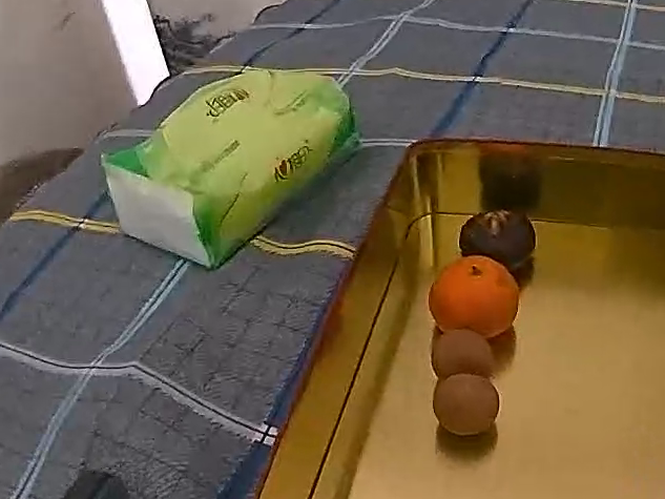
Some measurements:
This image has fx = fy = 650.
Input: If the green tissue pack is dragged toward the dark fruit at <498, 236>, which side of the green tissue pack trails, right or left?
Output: Left.
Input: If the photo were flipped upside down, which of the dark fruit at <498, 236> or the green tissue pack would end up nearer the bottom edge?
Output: The green tissue pack.
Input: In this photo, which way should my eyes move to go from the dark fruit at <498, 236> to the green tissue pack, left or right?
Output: Left.
